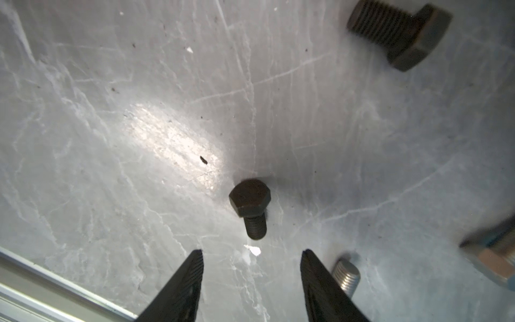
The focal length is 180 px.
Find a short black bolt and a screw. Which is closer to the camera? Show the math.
Short black bolt: pixel (249, 196), depth ≈ 10.2 cm
Screw: pixel (346, 274), depth ≈ 12.3 cm
Depths: 10.2 < 12.3
Closer to the camera: short black bolt
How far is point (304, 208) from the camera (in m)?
0.121
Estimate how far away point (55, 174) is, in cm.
12.0
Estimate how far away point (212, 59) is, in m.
0.095
